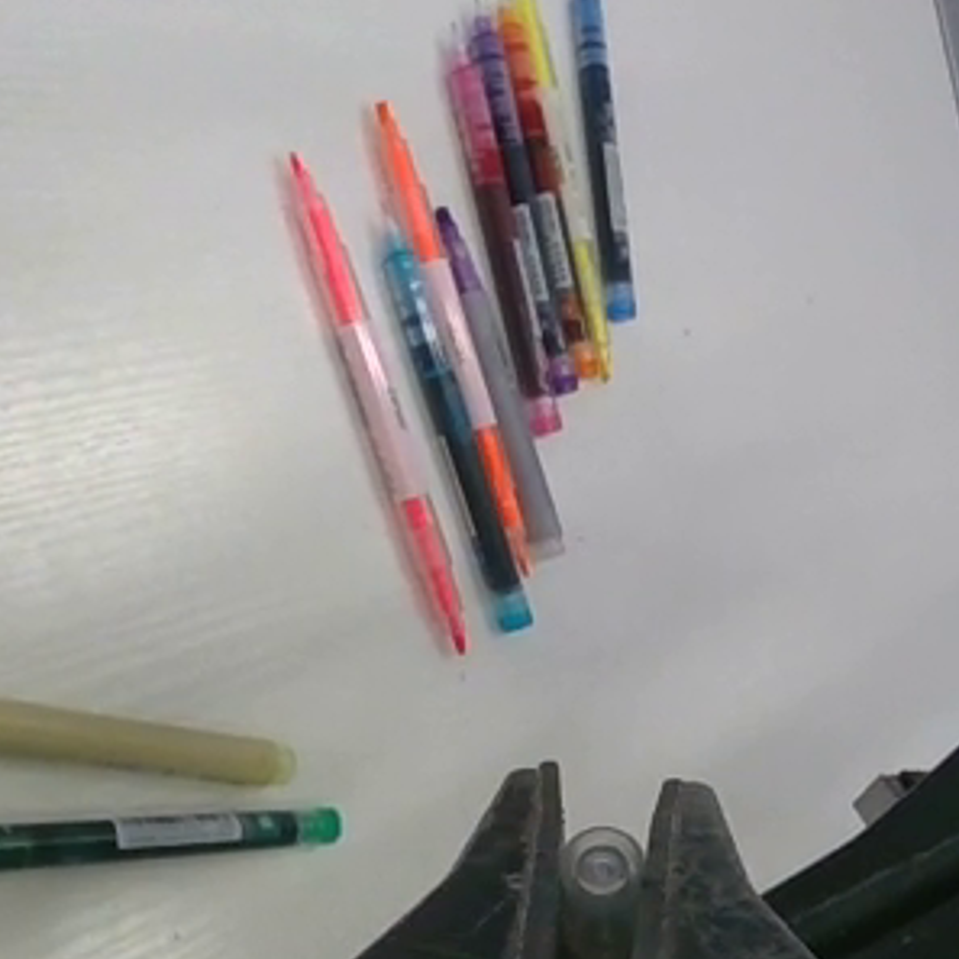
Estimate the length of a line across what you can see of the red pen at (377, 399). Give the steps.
Physical size ~ 13.7 cm
Endpoints: (296, 155), (462, 654)
Size in the image = sqrt((462 - 296)**2 + (654 - 155)**2) = 526 px
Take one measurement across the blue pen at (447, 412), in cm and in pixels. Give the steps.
Physical size ~ 11.6 cm
Endpoints: (388, 231), (517, 627)
Size in the image = sqrt((517 - 388)**2 + (627 - 231)**2) = 416 px
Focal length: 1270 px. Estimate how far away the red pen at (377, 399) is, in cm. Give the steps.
Distance = focal length * physical size / size in the image = 1270 * 13.7 / 526 = 33.1 cm
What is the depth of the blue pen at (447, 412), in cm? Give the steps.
Distance = focal length * physical size / size in the image = 1270 * 11.6 / 416 = 35.4 cm
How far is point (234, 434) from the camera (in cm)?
30.6
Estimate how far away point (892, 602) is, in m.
0.552
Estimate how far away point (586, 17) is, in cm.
41.8
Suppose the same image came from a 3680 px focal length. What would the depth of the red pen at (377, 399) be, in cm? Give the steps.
Distance = focal length * physical size / size in the image = 3680 * 13.7 / 526 = 95.8 cm
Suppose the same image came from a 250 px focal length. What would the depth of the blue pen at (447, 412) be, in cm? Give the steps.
Distance = focal length * physical size / size in the image = 250 * 11.6 / 416 = 7.0 cm
